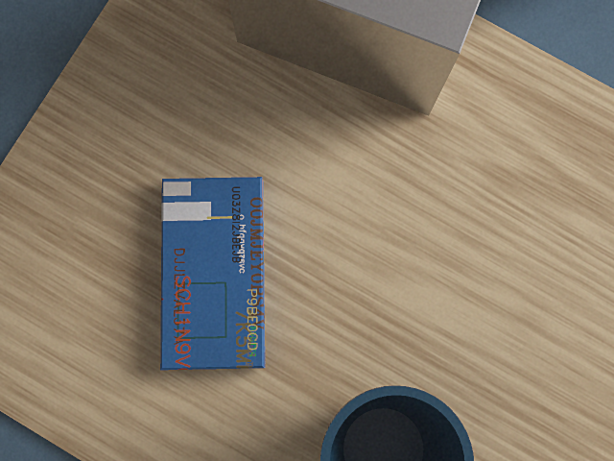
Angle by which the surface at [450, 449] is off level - 84°
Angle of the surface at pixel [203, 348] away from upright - 90°
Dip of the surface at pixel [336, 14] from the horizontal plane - 90°
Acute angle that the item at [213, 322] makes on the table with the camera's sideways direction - 89°
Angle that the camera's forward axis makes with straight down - 9°
